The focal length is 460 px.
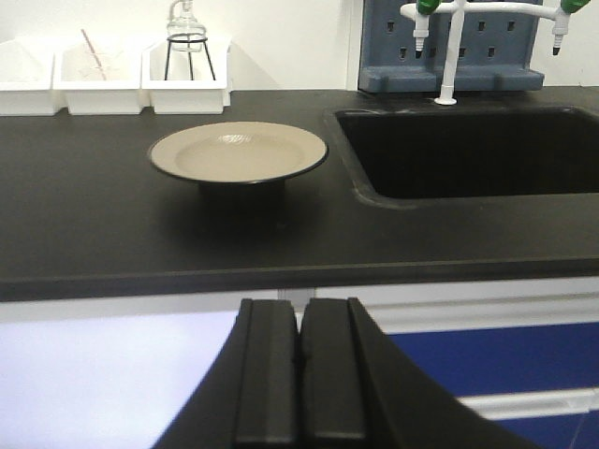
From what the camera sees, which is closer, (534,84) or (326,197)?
(326,197)

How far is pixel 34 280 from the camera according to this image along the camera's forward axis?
16.57 inches

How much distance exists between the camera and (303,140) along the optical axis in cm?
62.4

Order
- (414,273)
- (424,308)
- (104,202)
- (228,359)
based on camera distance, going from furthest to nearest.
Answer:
(104,202) > (424,308) > (414,273) > (228,359)

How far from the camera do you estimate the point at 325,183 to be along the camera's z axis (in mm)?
608

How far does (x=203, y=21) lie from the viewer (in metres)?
1.03

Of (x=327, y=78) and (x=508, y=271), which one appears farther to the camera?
(x=327, y=78)

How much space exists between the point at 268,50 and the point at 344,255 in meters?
0.75

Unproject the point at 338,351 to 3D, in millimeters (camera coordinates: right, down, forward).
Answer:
(8, 30, 99)

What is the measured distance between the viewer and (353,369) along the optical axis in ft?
0.31

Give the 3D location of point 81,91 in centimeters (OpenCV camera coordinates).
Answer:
(-40.3, -22.5, 85.8)

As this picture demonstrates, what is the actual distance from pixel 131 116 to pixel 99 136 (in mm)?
123

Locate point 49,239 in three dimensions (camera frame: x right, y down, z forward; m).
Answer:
(-0.259, 0.029, 0.480)

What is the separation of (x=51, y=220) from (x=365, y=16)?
0.79 metres

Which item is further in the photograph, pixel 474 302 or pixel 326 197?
pixel 326 197

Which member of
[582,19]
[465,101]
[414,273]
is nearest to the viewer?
[414,273]

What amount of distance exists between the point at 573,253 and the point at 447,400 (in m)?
0.46

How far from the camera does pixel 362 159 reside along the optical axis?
37.42 inches

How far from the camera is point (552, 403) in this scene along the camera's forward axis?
23.06 inches

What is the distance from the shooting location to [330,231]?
1.636 feet

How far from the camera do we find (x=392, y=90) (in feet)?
3.28

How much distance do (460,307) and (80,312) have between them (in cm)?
38.9

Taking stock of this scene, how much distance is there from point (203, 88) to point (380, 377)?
0.85 metres
